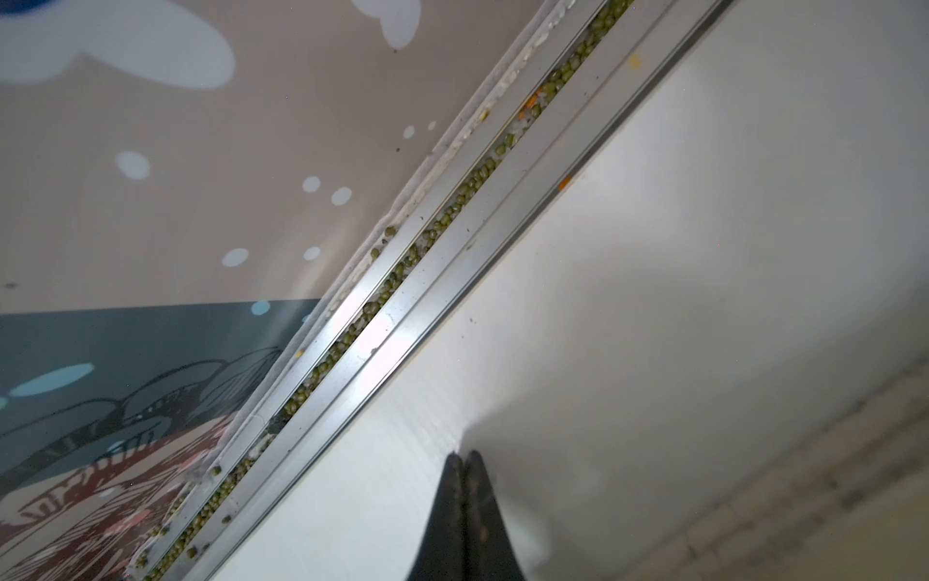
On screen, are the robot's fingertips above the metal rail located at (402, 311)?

No.

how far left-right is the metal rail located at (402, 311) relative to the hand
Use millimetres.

I'd say 29 mm to the left.

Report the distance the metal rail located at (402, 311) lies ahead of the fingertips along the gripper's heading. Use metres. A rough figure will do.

It's 0.07 m.

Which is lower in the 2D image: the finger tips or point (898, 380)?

The finger tips are lower in the 2D image.

